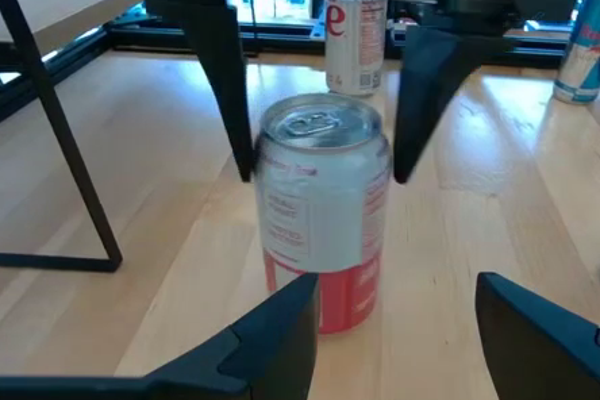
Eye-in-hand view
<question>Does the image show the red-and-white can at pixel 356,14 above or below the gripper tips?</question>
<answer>above</answer>
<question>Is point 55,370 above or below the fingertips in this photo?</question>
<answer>below</answer>
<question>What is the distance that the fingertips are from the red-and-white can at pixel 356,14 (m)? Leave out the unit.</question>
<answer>0.401</answer>
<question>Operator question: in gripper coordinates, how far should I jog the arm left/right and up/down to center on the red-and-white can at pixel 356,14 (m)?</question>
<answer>left by 0.011; up by 0.095</answer>
